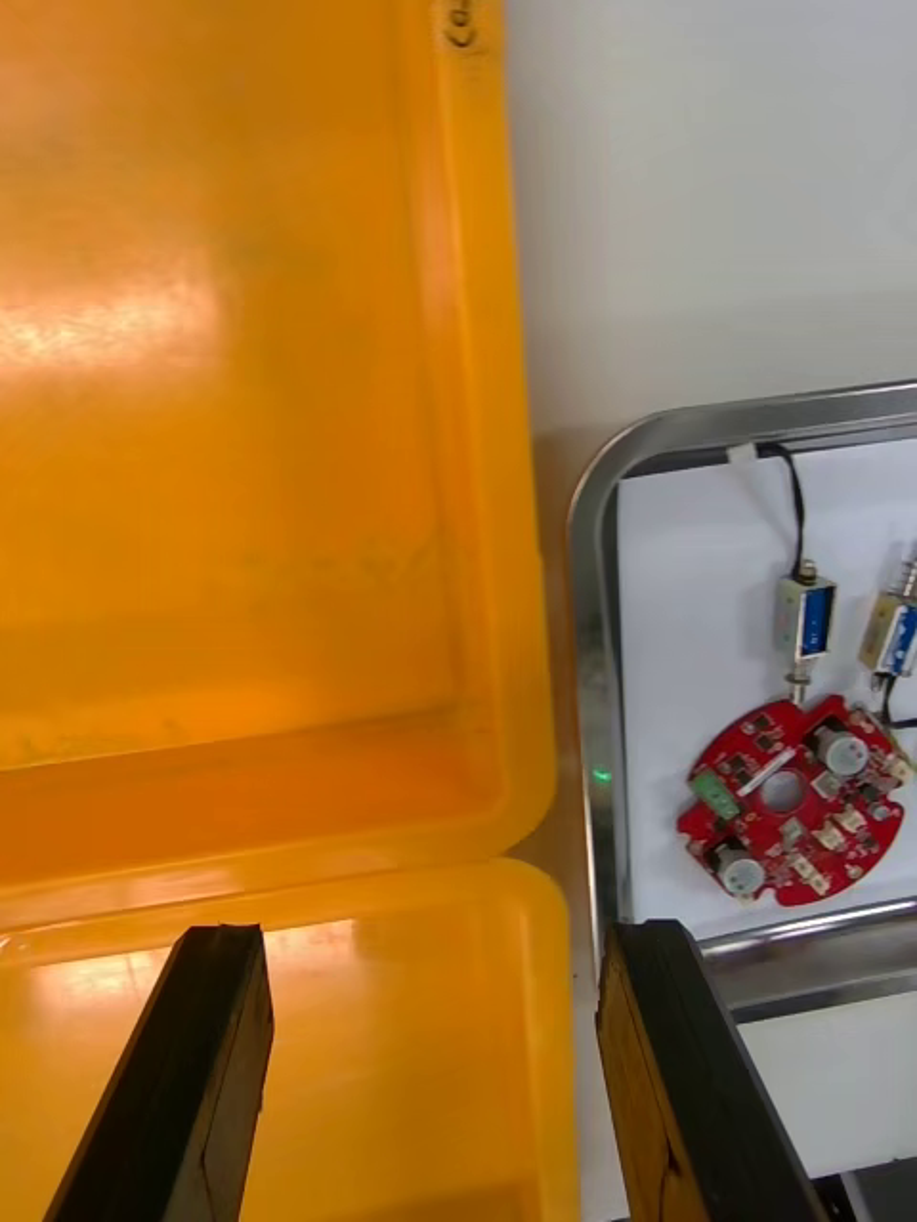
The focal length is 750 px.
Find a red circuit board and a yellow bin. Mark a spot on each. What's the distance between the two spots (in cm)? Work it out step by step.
Red circuit board: pixel (772, 787), depth ≈ 31.1 cm
Yellow bin: pixel (268, 554), depth ≈ 26.3 cm
Gap across the image ≈ 22.0 cm
Depth gap = 31.1 - 26.3 = 4.8 cm
Total distance = √(gap across the image² + depth gap²) = √(22.0² + 4.8²) = 22.5 cm
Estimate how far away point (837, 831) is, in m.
0.306
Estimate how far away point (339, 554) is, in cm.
26.6
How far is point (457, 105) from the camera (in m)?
0.171
